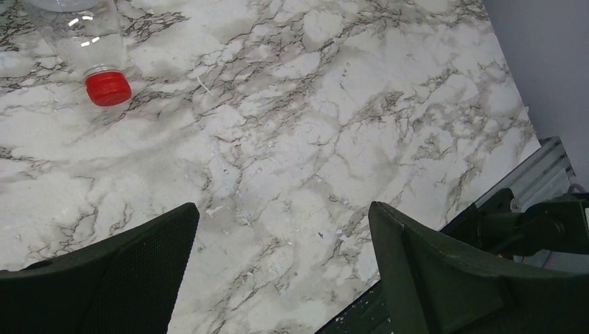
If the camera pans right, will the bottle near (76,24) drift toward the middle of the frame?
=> no
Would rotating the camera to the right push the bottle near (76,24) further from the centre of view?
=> yes
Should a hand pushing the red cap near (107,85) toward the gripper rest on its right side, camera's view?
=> no
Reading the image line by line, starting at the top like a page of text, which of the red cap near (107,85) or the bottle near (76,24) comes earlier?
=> the bottle
